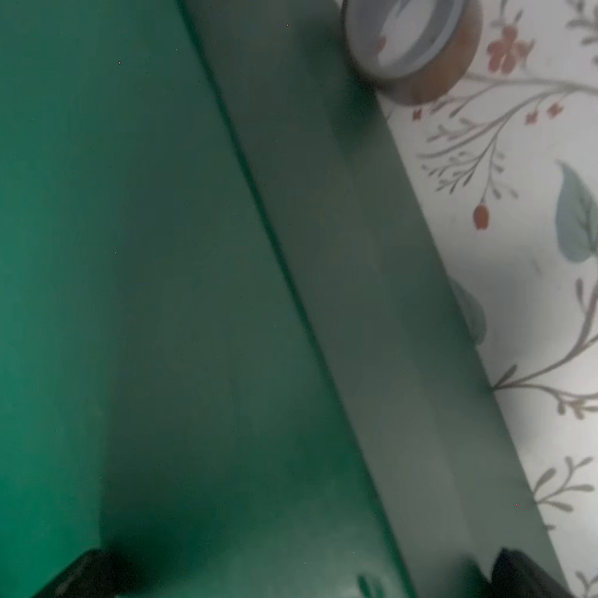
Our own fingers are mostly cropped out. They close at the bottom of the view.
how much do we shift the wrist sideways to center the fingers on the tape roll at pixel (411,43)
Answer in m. Right 0.037 metres.
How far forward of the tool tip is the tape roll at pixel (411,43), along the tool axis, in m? 0.118 metres.
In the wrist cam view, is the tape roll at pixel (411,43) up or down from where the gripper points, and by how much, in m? Up 0.117 metres.
